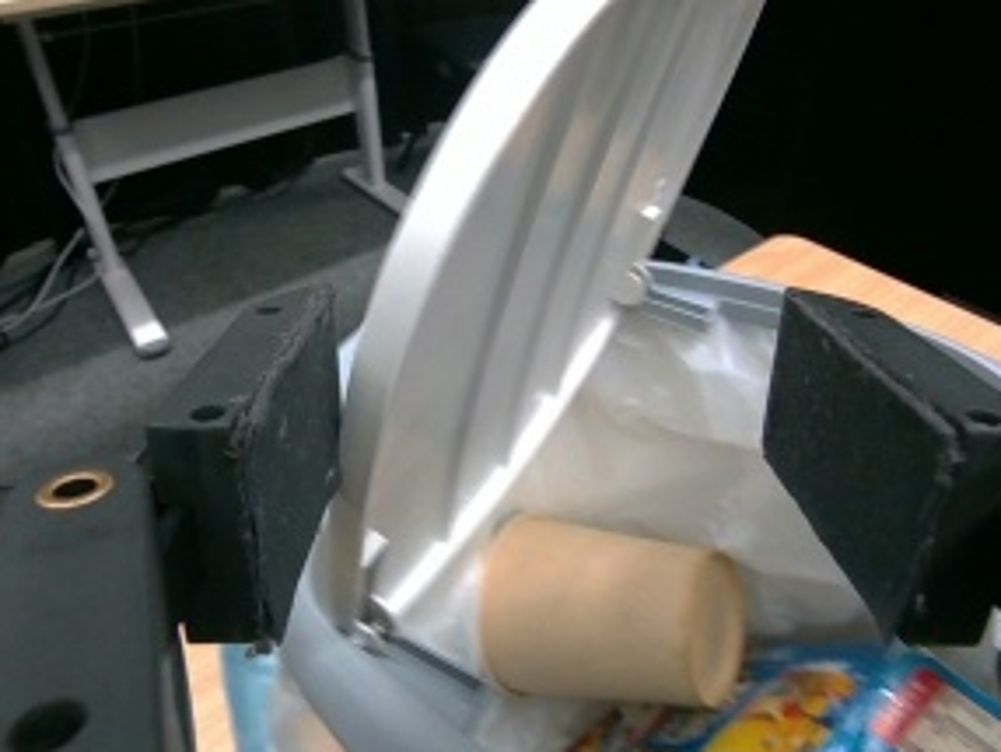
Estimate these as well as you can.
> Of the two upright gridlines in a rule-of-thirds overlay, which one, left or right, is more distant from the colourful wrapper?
left
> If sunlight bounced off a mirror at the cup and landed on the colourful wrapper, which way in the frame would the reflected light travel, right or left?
right
